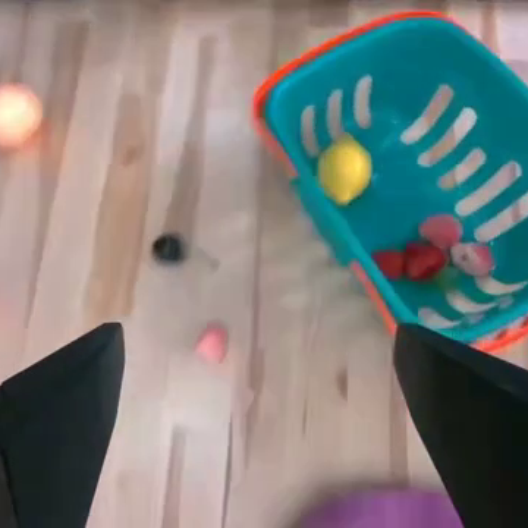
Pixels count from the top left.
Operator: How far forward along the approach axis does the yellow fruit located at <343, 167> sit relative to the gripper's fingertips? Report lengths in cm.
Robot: 28.1 cm.
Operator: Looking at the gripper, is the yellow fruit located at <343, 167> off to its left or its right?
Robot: Right.
